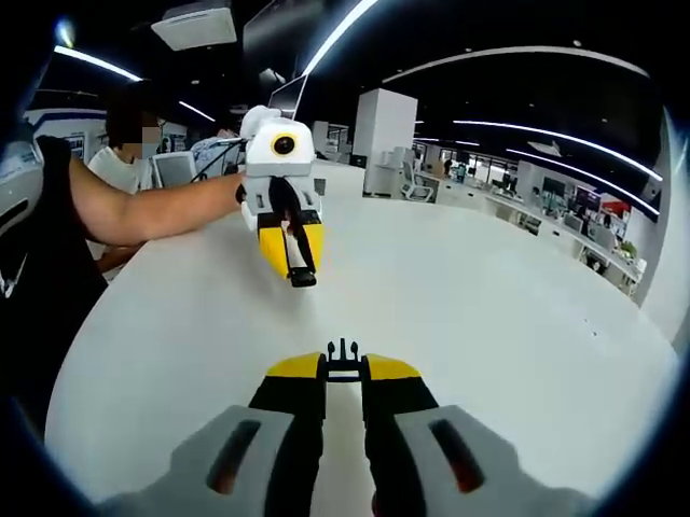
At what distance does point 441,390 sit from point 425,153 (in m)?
6.240

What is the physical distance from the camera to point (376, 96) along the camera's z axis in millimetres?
3947

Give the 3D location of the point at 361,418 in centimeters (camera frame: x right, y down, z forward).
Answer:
(1.1, 9.8, 11.3)

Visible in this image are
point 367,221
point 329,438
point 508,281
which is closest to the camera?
point 329,438

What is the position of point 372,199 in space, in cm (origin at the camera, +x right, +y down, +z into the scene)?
(9.3, -18.6, 71.8)

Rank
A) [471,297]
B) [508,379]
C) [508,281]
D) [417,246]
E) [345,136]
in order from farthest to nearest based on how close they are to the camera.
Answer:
[345,136], [417,246], [508,281], [471,297], [508,379]

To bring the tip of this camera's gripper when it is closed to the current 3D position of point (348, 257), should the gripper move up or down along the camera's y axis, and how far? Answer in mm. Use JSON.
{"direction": "up", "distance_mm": 54}

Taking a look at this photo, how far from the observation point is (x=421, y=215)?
0.601 m

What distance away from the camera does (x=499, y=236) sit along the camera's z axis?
0.543 m

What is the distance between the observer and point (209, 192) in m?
0.296

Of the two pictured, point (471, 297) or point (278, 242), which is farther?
point (471, 297)

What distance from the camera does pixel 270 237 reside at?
0.676ft

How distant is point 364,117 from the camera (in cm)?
447.4

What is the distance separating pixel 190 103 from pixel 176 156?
559.2 centimetres

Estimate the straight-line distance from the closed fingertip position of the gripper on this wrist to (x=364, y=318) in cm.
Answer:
7.6

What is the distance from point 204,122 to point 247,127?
7.432 metres

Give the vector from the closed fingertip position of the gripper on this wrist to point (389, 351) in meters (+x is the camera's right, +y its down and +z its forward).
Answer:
(0.025, 0.020, 0.040)

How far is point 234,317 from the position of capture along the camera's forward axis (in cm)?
18.1

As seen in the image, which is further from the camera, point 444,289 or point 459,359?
point 444,289

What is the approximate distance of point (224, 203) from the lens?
1.009 feet

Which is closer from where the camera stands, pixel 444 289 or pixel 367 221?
pixel 444 289

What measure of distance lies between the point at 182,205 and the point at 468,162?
608.0cm

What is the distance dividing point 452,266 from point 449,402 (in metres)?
0.239

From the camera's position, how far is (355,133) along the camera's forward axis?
4.932 meters

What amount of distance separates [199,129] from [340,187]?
615.8 centimetres

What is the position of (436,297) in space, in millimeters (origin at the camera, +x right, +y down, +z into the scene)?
(105, 46, 242)

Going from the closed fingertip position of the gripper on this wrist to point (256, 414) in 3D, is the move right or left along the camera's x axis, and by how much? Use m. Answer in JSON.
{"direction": "left", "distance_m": 0.040}
